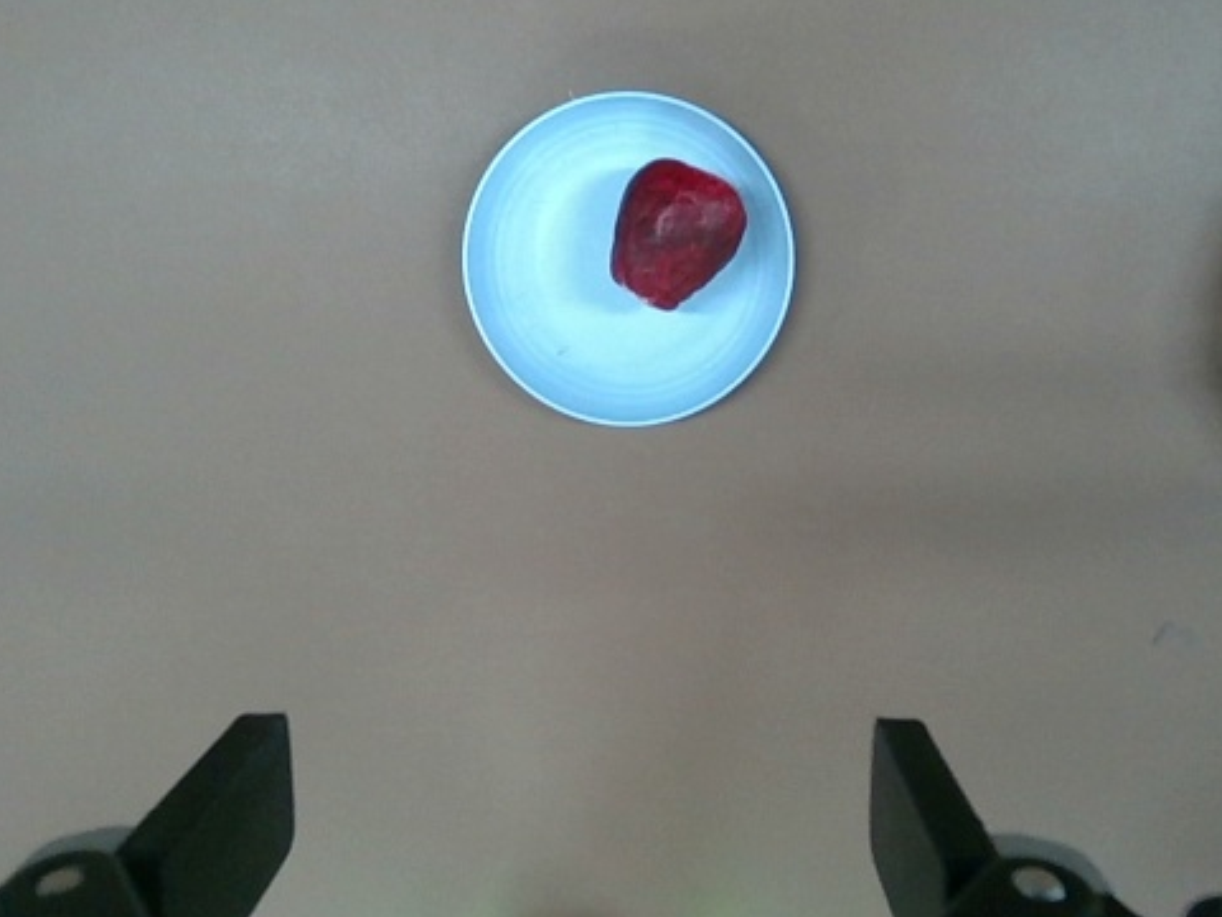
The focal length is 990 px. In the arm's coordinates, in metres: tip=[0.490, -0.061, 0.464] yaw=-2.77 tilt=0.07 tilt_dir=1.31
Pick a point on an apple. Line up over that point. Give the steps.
Apple: at (677, 232)
Spot straight below the gripper: (658, 398)
Error right in the image ≈ 0.013 m
Error up in the image ≈ 0.100 m
Image right, in the arm's axes = (cos(yaw), sin(yaw)) = (cos(-2.77), sin(-2.77)) = (-0.932, -0.363)
Image up, in the arm's axes = (-sin(yaw), cos(yaw)) = (0.363, -0.932)
Move = error right × image right + error up × image up = 0.013 × (-0.932, -0.363) + 0.100 × (0.363, -0.932) = (0.024, -0.098) m
Target = tip + move = (0.490, -0.061) + (0.024, -0.098) = (0.514, -0.159) m
Distance to move = √(0.024² + (-0.098)²) = 0.101 m
Lined up before the move (within 0.02 m)? 0.101 ≥ 0.02, so no
